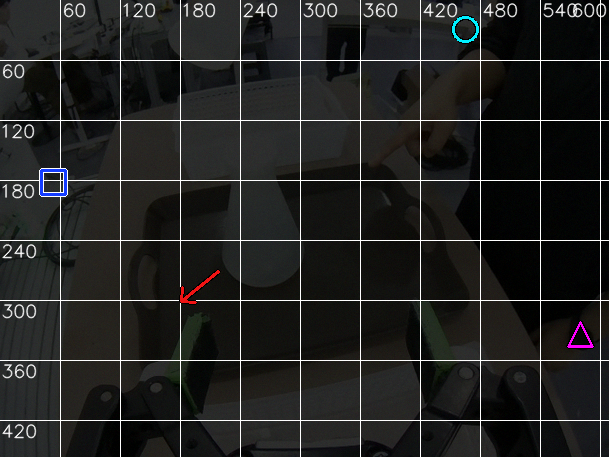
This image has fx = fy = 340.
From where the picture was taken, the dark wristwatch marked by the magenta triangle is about 392 mm away.
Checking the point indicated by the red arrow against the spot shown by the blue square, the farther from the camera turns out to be the spot shown by the blue square.
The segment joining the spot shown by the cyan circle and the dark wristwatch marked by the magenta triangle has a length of 1772 mm.
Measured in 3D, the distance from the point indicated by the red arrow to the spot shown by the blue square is 697 mm.
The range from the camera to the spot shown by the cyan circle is 1509 mm.
